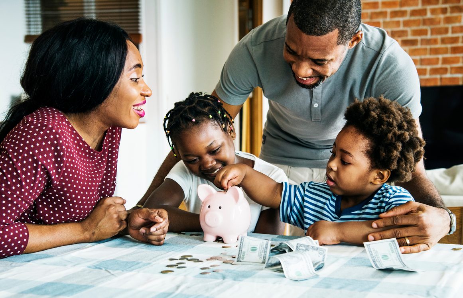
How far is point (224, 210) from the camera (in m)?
1.210
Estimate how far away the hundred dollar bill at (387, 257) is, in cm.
96.1
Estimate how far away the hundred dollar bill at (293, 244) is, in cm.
106.0
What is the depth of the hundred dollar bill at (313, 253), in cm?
95.8
